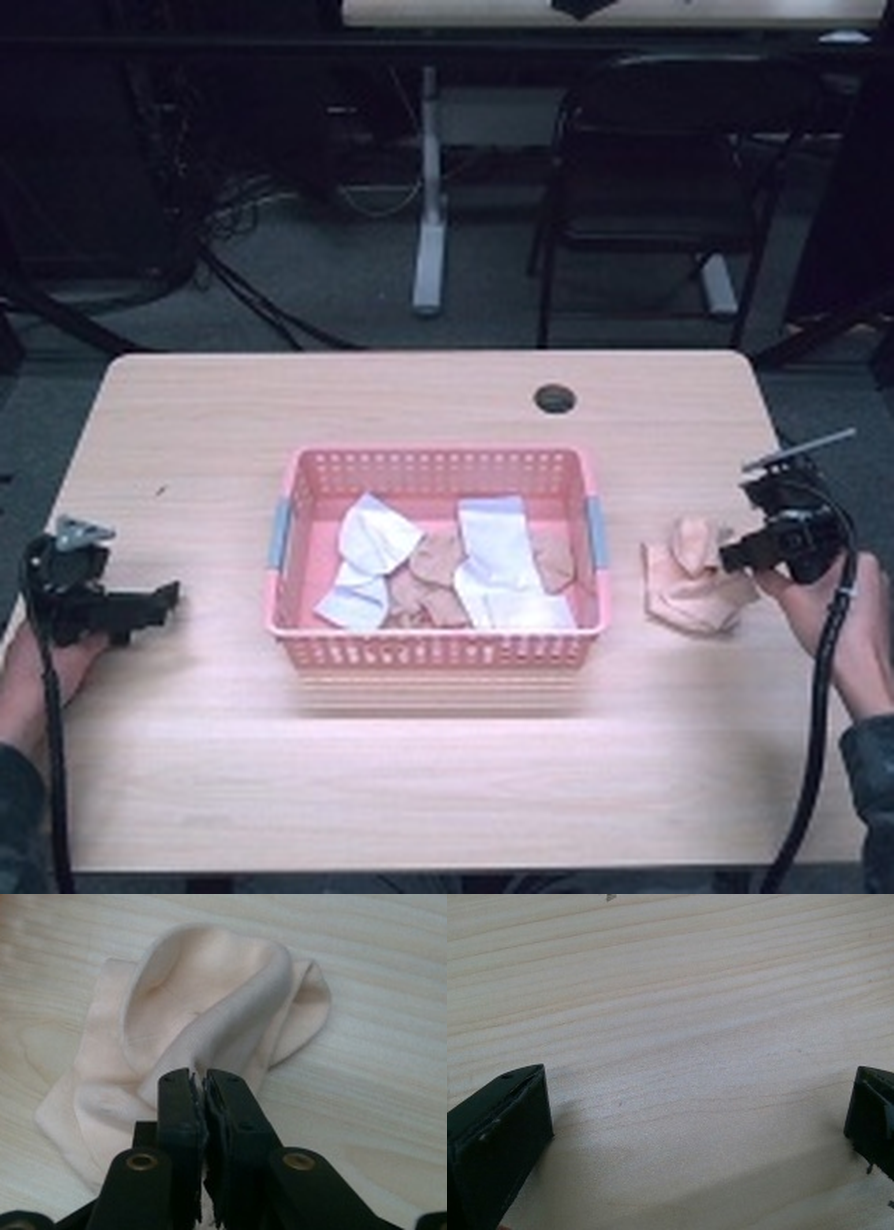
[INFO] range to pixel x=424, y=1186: 169 millimeters
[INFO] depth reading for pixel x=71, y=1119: 163 millimeters
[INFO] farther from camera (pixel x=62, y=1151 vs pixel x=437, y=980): Pixel x=437, y=980
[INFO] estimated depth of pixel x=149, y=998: 169 millimeters
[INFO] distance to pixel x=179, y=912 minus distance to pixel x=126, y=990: 26 millimeters
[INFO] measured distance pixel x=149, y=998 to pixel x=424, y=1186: 139 millimeters
